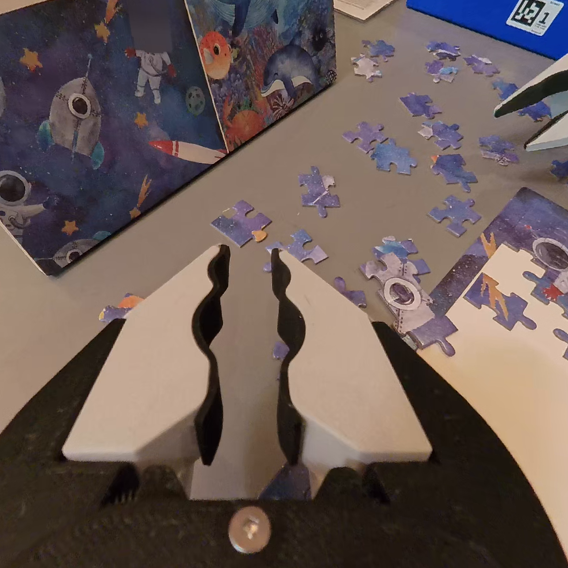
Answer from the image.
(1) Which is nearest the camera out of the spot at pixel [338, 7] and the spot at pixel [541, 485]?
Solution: Between the spot at pixel [541, 485] and the spot at pixel [338, 7], the nearer to the camera turns out to be the spot at pixel [541, 485].
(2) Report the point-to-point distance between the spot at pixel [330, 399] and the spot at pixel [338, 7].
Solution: The spot at pixel [330, 399] and the spot at pixel [338, 7] are 49.2 cm apart.
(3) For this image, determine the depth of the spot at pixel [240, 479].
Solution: In this image, the depth of the spot at pixel [240, 479] is roughly 15.8 cm.
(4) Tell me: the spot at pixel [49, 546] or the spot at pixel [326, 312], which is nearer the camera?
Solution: The spot at pixel [49, 546] and the spot at pixel [326, 312] differ in depth, and the closer of them is the spot at pixel [49, 546].
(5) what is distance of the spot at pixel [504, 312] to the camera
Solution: From the lens, the spot at pixel [504, 312] is about 23.0 cm away.
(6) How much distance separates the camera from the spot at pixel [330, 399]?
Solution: The spot at pixel [330, 399] has a depth from the camera of 7.5 cm.
